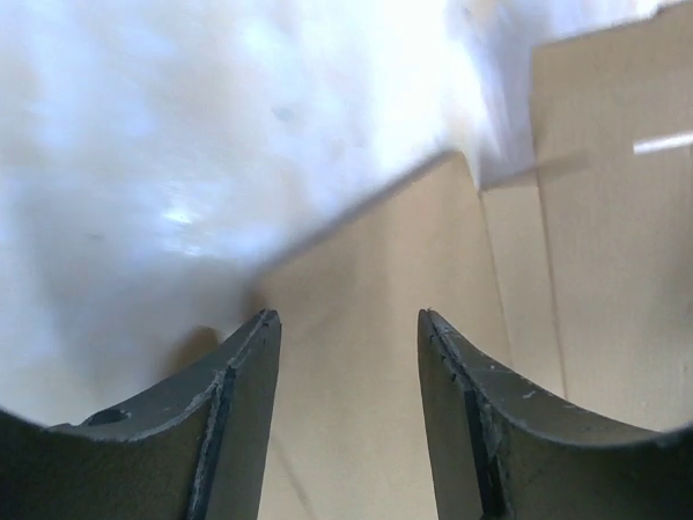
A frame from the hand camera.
Q: what is distance of the surface at x=495, y=461 to the camera
A. 7 cm
B. 3 cm
C. 5 cm
D. 2 cm
A: A
Q: Depth estimate for the surface at x=280, y=394, please.
A. 16 cm
B. 3 cm
C. 35 cm
D. 8 cm
A: A
Q: Judging from the image, how far is the surface at x=295, y=234 from the surface at x=280, y=394?
A. 5 cm
B. 8 cm
A: A
Q: Which is at less depth: the surface at x=234, y=104 or the surface at x=407, y=467?
A. the surface at x=407, y=467
B. the surface at x=234, y=104
A: B
Q: Depth to the surface at x=295, y=234, please.
A. 27 cm
B. 9 cm
C. 16 cm
A: C
Q: If I'm looking through this camera, how far away is the surface at x=247, y=301?
A. 4 cm
B. 15 cm
C. 29 cm
D. 8 cm
A: B
